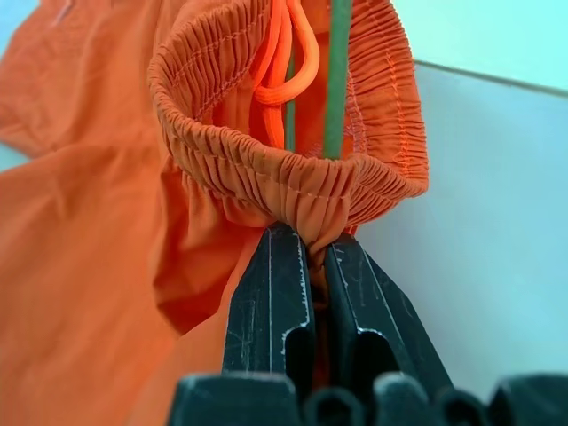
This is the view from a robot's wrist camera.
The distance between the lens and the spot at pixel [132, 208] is 219 millimetres.
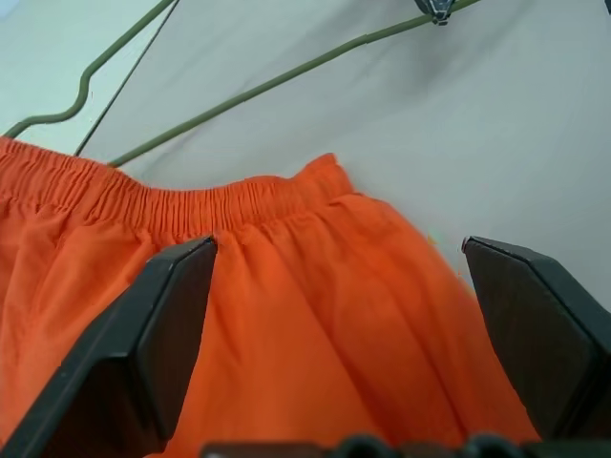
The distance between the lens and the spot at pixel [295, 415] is 131 millimetres.
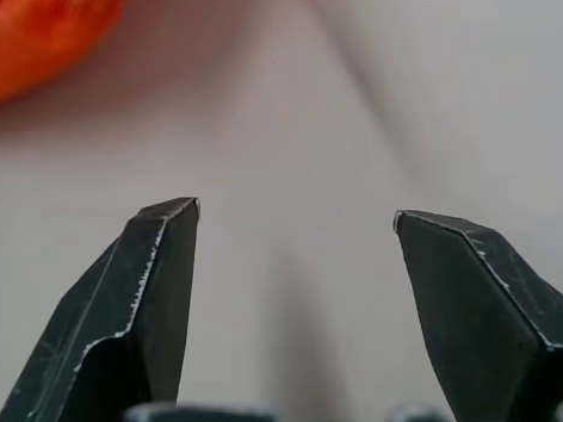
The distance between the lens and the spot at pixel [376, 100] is 170 millimetres.
